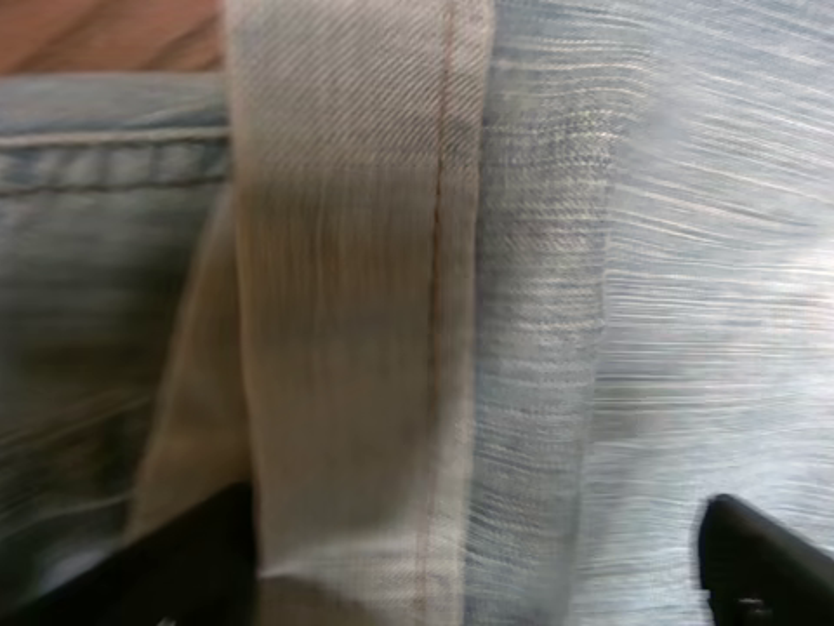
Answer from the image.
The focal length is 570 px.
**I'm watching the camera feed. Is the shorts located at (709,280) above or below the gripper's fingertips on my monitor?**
above

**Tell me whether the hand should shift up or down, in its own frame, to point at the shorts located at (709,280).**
up

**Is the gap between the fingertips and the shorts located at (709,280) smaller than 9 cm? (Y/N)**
Y

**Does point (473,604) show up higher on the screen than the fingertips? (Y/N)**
N

